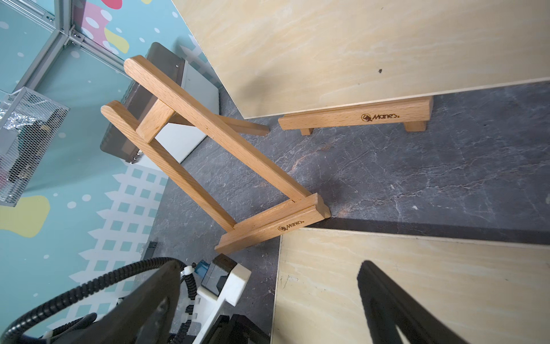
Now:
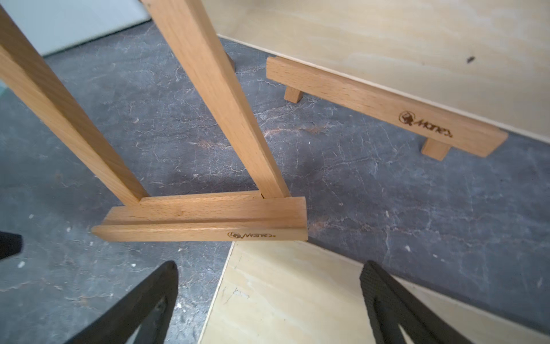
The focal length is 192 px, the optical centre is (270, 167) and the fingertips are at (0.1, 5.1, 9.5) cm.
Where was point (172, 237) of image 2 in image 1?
[252, 241]
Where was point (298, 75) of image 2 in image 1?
[296, 121]
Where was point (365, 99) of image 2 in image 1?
[337, 117]
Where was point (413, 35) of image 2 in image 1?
[343, 73]
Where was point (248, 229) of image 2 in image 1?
[287, 221]
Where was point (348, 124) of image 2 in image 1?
[348, 133]
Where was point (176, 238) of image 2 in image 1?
[254, 241]
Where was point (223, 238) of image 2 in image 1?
[277, 233]
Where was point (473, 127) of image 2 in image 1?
[404, 106]
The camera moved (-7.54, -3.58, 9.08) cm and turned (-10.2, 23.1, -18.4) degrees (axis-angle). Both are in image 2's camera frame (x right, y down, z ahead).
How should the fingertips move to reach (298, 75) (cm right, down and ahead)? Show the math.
In image 1: (296, 121)
Lens distortion: small
Without the rotation = (296, 121) rotated by (10.2, -23.1, 18.4) degrees = (238, 81)
Shift in x = 238 - 298 = -60 px
Pixels from centre = 238 - 270 = -32 px
Depth = (focal length · move right - pixels from centre · move ahead) / shift = (192 · (-7.54) - (-32) · 9.08) / (-60) = (-1447.68 - (-290.56)) / (-60) = -1157.12 / (-60) = 19.3 cm
Right of the camera ≈ 2.8 cm
Down from the camera ≈ -8.6 cm
From the fingertips = (right, down, depth) - fingertips = (2.8, -8.6, 19.3) - (0.1, 5.1, 9.5) = (2.7, -13.7, 9.8) cm
If I closed now, would that point be between the fingertips? no
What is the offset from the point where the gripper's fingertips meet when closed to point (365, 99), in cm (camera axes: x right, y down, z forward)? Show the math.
In image 1: (337, 117)
Lens distortion: small
Without the rotation = (337, 117) rotated by (10.2, -23.1, 18.4) degrees = (277, 95)
Shift in x = 277 - 365 = -88 px
Pixels from centre = 277 - 270 = 7 px
Depth = (focal length · move right - pixels from centre · move ahead) / shift = (192 · (-7.54) - 7 · 9.08) / (-88) = (-1447.68 - 63.56) / (-88) = -1511.24 / (-88) = 17.2 cm
Right of the camera ≈ 8.5 cm
Down from the camera ≈ -5.7 cm
From the fingertips = (right, down, depth) - fingertips = (8.5, -5.7, 17.2) - (0.1, 5.1, 9.5) = (8.4, -10.8, 7.7) cm
If I closed now, would that point be between the fingertips? no
